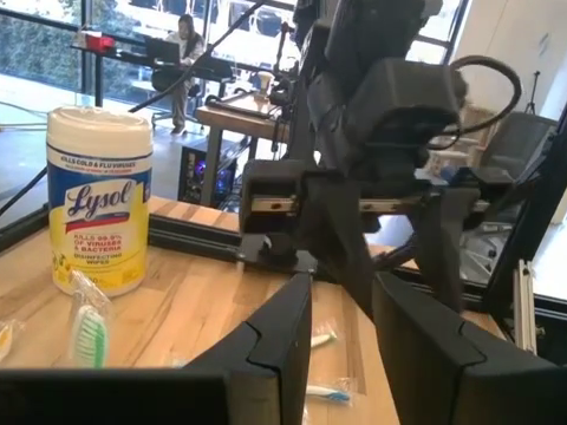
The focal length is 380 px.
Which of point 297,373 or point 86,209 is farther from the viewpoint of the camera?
point 86,209

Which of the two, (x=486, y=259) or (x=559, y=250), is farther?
(x=559, y=250)

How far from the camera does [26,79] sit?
4631mm

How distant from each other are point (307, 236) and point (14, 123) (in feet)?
14.205

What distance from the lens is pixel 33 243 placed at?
56.4 cm

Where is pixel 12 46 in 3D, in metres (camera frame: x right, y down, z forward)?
(-3.051, -1.876, 4.532)

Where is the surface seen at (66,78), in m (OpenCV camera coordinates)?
(-2.466, -1.533, 4.540)

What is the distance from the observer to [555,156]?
0.492m

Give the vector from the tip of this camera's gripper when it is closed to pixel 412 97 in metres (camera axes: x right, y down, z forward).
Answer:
(0.053, -0.083, 0.097)

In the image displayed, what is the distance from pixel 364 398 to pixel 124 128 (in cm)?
38.7

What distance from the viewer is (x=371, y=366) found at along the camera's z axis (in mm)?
449

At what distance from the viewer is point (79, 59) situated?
175.20 inches

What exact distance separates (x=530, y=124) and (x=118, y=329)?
9.084ft

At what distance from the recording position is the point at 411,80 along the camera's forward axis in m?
0.209

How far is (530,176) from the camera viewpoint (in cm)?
51.0

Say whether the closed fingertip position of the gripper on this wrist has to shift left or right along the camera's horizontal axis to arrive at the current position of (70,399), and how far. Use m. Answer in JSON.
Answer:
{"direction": "left", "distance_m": 0.038}

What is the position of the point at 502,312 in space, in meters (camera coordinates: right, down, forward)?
(0.352, 0.160, 0.585)

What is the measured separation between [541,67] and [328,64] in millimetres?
4706

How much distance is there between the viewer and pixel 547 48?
3.785 meters

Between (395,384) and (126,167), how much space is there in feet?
1.330

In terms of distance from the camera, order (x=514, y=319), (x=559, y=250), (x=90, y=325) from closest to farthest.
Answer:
(x=90, y=325) → (x=514, y=319) → (x=559, y=250)

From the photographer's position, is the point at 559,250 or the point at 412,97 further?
the point at 559,250

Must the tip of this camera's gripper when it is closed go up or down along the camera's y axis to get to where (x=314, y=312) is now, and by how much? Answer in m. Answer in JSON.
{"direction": "down", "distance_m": 0.118}

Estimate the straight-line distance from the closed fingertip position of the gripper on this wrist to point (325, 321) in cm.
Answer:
42.7

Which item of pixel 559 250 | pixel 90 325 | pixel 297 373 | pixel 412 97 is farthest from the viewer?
pixel 559 250

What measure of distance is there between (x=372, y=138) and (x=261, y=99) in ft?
7.274

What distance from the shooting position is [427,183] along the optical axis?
25.1cm
